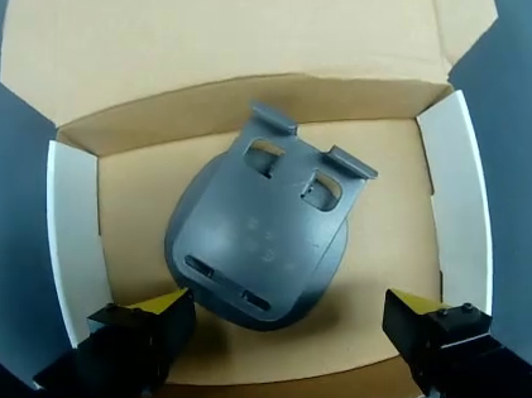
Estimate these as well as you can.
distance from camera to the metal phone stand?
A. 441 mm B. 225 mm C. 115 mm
C.
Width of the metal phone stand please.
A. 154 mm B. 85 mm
B.
